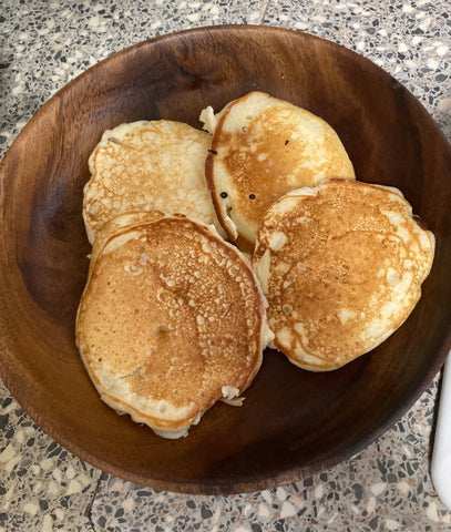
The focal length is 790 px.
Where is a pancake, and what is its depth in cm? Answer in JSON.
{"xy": [170, 320], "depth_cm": 39.6}
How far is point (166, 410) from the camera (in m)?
0.39
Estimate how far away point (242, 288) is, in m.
0.40
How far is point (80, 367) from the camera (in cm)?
40.7
